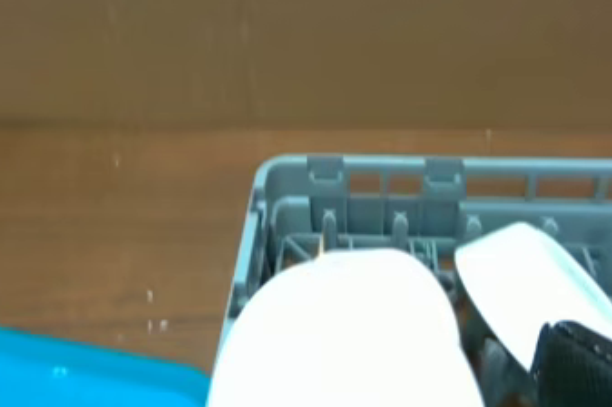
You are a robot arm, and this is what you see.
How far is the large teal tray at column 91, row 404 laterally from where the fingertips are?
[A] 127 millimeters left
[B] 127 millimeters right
[A] 127 millimeters left
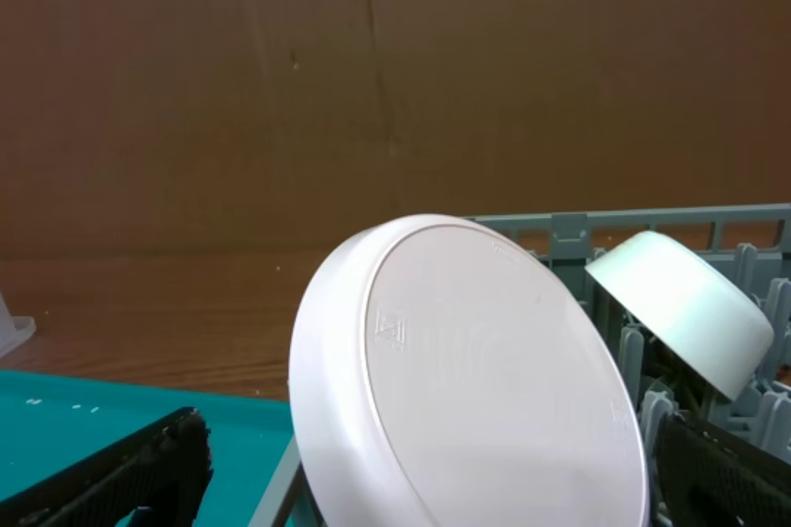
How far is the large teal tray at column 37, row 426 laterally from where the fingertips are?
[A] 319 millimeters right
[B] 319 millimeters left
[B] 319 millimeters left
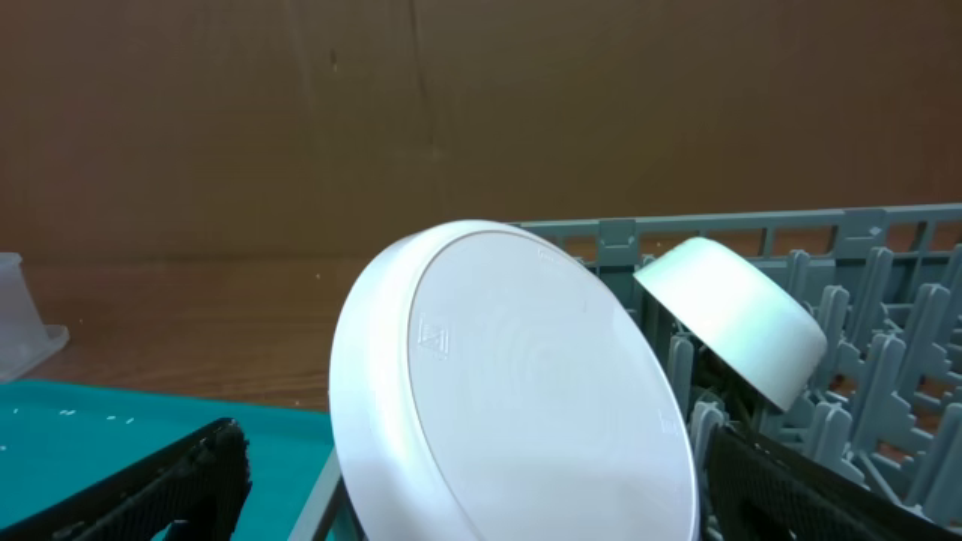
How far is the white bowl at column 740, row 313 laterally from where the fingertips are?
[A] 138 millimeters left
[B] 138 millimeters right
[B] 138 millimeters right
